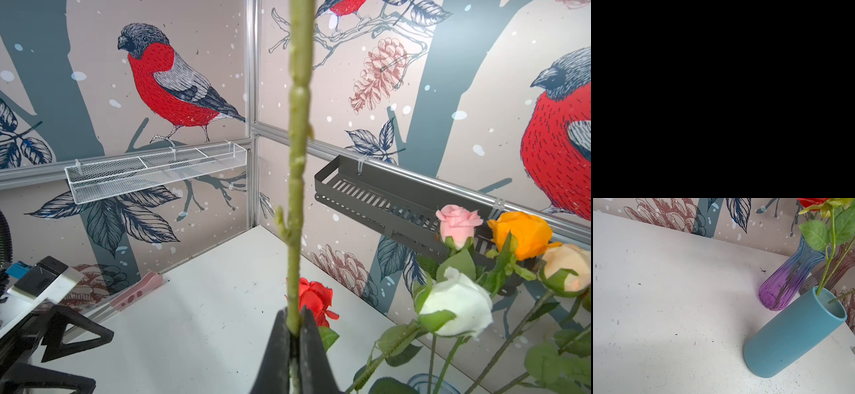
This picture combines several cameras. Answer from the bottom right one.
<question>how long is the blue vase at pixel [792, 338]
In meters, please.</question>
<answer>About 0.221 metres</answer>
